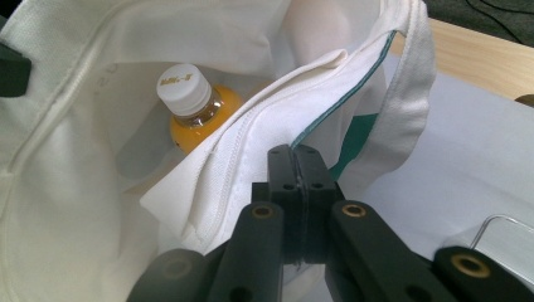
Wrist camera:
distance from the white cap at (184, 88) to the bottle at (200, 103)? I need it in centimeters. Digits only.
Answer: 1.4
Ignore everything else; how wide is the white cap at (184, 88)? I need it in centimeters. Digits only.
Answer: 2.8
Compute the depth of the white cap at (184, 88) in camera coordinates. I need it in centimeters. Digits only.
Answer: 16.2
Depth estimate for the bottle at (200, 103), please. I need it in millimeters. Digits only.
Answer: 171
